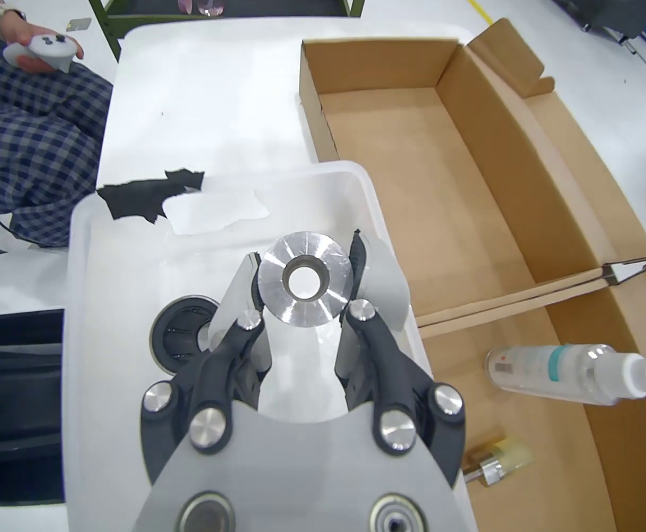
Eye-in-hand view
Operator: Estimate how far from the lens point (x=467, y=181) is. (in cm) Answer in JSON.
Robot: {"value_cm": 30.9}
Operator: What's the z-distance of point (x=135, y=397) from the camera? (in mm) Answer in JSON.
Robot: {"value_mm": 200}
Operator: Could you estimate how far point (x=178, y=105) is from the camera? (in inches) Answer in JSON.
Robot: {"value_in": 11.9}
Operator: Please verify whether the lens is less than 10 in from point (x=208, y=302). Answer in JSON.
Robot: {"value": true}
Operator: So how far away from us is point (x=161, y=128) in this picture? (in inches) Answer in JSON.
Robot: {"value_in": 11.4}
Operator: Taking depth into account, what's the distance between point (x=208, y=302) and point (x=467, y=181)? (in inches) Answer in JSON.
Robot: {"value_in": 12.6}
